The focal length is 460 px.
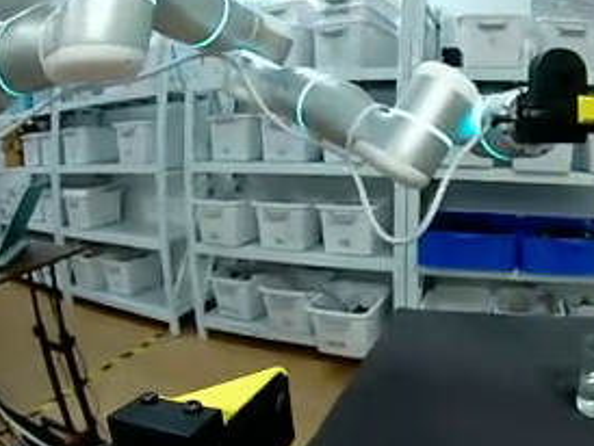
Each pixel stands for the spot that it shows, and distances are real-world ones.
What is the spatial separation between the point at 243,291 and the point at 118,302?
1.024 metres

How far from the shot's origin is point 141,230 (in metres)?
2.899

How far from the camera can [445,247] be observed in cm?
180.6

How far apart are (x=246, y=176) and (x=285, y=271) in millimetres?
643

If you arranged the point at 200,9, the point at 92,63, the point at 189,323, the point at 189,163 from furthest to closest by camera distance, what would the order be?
the point at 189,323
the point at 189,163
the point at 200,9
the point at 92,63

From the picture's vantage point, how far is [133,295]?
2.881m

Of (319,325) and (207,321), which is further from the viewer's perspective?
(207,321)

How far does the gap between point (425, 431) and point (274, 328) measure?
1953mm

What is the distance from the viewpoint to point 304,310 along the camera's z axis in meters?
2.173

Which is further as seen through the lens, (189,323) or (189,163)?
(189,323)

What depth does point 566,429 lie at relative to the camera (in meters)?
0.379

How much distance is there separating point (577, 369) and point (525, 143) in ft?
1.021

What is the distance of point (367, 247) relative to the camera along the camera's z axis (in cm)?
206.7

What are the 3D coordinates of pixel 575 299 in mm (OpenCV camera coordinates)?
(1365, 402, 1952)

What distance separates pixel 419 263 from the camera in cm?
190.2

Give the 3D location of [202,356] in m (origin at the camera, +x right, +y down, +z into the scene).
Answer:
(-0.531, 0.680, 2.324)

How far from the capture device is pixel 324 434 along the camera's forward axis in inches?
17.45

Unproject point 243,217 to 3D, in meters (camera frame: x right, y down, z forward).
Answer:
(-0.277, -0.027, 2.352)

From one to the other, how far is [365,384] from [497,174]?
4.677 ft

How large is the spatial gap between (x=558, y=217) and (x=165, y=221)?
2.117 meters

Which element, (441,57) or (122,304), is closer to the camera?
(441,57)

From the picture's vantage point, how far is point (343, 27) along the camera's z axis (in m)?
1.911

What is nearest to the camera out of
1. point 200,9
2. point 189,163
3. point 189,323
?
point 200,9
